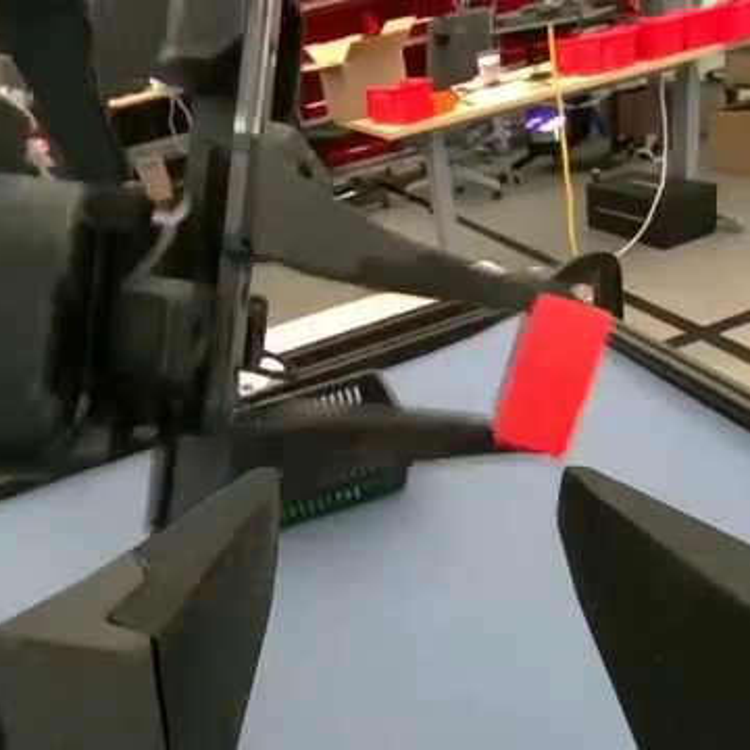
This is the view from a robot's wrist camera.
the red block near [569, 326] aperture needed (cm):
1.7
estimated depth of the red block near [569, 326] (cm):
14.0
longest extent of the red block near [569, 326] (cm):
3.4
